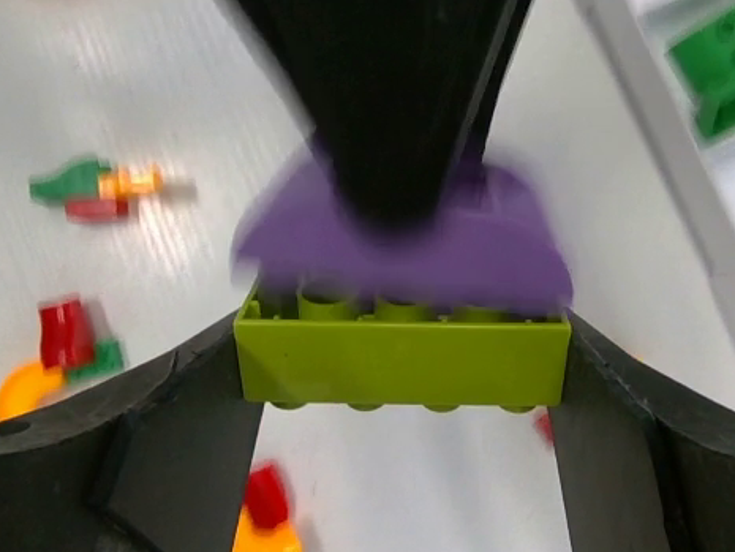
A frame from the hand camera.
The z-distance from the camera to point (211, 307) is 32.6 cm.
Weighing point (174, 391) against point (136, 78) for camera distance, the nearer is point (174, 391).
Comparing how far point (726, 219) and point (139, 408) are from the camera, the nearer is point (139, 408).
